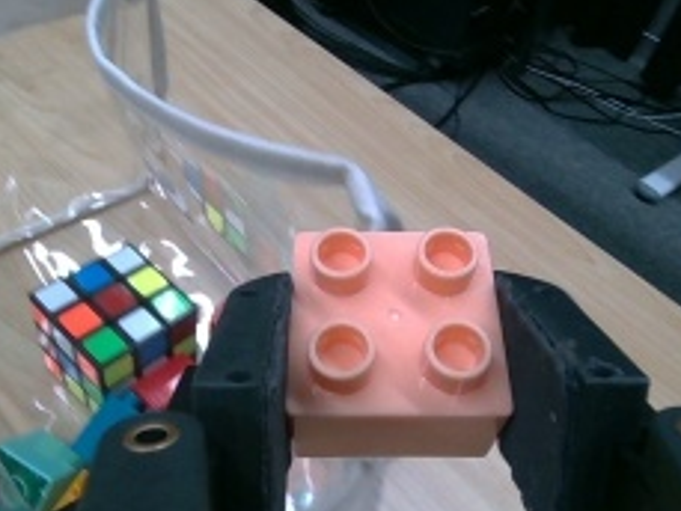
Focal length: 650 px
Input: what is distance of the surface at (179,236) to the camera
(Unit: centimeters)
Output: approx. 41.4 cm
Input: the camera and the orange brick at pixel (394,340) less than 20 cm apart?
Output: yes
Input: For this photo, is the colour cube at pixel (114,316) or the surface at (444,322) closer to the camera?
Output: the surface at (444,322)
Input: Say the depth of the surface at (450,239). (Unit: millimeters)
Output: approx. 105 mm
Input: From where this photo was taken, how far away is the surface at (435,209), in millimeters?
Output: approx. 475 mm
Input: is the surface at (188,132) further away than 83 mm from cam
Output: yes
